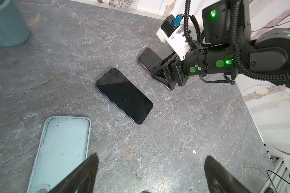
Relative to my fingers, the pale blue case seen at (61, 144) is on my left.
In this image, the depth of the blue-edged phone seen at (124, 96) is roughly 28.5 cm.
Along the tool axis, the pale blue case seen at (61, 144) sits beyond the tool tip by 8.9 cm.
